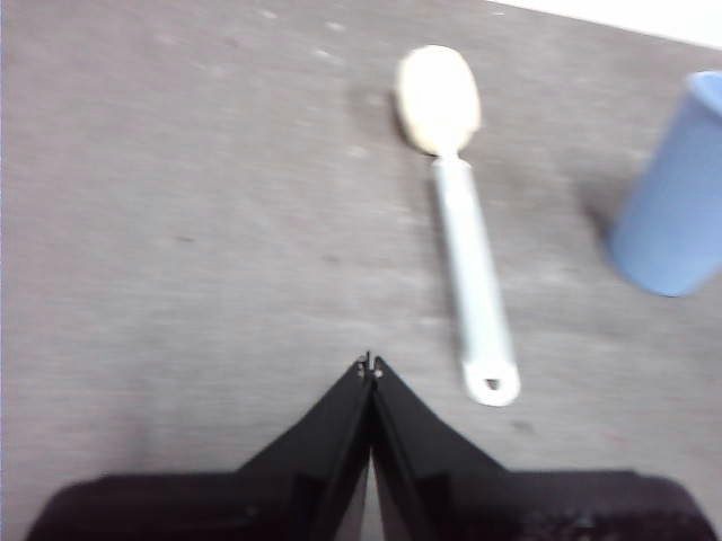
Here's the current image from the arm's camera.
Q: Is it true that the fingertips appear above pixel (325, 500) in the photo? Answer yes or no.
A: yes
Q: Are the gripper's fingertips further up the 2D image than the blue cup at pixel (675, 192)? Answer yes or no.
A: no
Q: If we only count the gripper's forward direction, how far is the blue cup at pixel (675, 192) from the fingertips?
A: 151 millimetres
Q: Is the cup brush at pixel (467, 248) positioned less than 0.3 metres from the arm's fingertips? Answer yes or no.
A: yes
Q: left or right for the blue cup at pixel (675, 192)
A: right
